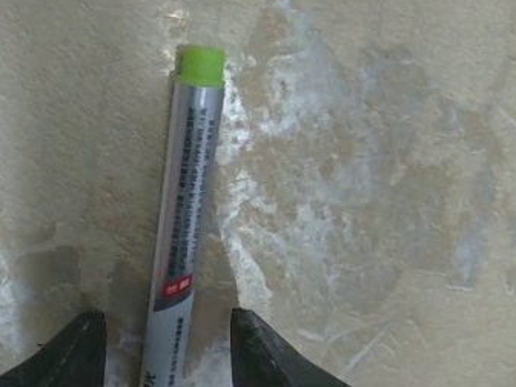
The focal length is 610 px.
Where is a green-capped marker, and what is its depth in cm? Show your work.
Location: (185, 209)
Edge pixels: (148, 308), (191, 314)
Apparent size = sqrt((191 - 148)^2 + (314 - 308)^2) = 43 px
True size: about 1.0 cm
Depth = focal length * true size / apparent size = 610 * 1.0 / 43 = 14.2 cm
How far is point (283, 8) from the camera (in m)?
0.131
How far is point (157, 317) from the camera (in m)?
0.143
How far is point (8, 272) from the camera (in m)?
0.143
